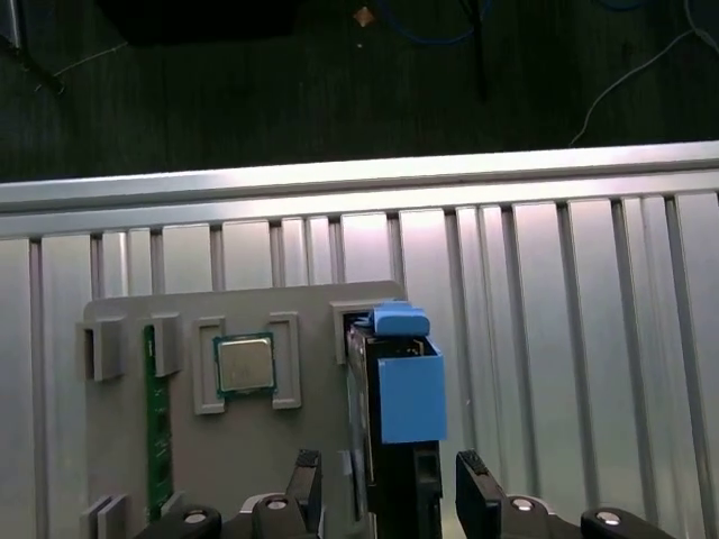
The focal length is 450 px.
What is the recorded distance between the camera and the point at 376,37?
111.7 centimetres

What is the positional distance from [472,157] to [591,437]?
0.676 ft

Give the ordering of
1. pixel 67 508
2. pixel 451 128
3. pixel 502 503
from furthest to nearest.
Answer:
pixel 451 128 > pixel 67 508 > pixel 502 503

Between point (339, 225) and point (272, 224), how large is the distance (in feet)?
0.148

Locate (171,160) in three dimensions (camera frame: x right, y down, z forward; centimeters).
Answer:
(-45.0, -27.4, 105.6)

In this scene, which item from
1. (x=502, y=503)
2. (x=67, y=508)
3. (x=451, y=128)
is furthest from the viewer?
(x=451, y=128)

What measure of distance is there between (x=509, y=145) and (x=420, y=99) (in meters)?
0.251

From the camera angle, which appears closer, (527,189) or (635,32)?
(527,189)

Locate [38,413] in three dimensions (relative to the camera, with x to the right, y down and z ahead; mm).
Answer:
(-202, 88, 276)

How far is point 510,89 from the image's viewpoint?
3.712ft

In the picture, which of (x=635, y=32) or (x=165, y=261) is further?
(x=635, y=32)

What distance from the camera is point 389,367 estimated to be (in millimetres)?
136

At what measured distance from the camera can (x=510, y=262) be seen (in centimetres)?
30.4

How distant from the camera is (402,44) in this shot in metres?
1.121

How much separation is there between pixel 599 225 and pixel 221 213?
25.9cm

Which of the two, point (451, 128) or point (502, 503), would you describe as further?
point (451, 128)

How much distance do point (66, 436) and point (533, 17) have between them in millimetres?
1343

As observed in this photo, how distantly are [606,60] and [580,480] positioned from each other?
1.227m

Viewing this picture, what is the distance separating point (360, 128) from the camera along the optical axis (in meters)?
1.090

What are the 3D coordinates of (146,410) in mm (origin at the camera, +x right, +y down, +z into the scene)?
(-123, 78, 254)

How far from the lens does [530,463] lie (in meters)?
0.294

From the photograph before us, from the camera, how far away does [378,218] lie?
29.9cm

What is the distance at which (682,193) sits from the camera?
314mm
